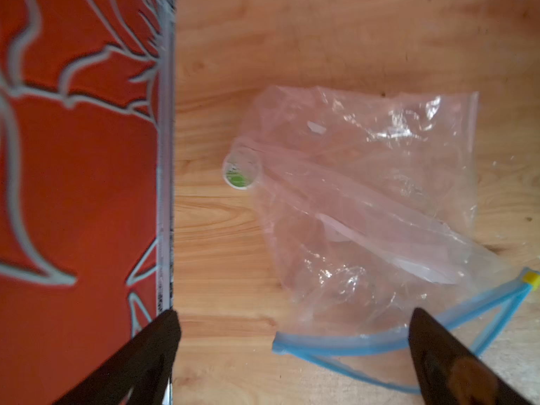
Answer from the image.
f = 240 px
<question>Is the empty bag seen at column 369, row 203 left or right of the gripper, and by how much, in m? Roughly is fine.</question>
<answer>0.09 m right</answer>
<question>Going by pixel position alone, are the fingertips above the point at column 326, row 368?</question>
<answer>yes</answer>
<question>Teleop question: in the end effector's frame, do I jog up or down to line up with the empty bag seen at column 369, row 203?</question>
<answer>down</answer>
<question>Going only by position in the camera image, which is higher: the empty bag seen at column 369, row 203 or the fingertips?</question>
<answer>the empty bag seen at column 369, row 203</answer>
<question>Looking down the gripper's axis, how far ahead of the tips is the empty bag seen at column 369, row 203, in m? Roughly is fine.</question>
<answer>0.16 m</answer>
